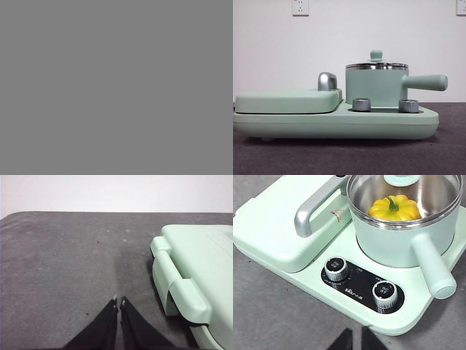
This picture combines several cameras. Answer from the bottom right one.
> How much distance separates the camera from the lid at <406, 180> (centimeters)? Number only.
38.7
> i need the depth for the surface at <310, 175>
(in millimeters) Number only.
553
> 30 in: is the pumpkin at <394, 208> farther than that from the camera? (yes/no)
no
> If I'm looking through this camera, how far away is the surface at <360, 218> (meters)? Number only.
0.396
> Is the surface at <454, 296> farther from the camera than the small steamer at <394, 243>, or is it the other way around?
surface at <454, 296>
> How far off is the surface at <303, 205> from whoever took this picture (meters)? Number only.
0.448
